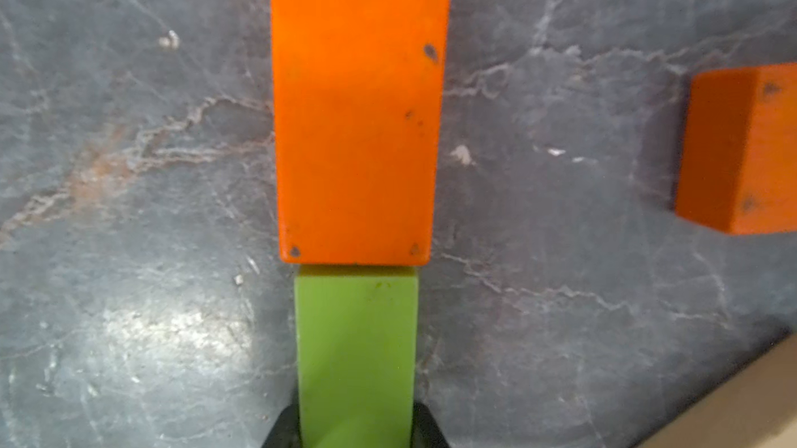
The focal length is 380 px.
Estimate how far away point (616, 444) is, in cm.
10.2
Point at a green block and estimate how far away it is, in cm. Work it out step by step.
Location: (356, 306)
Edges: (300, 417), (411, 417)
Span in the image = 411 − 300 = 111 px
Actual span ≈ 2.4 cm
Depth = focal length × actual span / span in the image = 380 × 2.4 / 111 = 8.2 cm
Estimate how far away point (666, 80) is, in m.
0.079
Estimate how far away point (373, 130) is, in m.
0.066
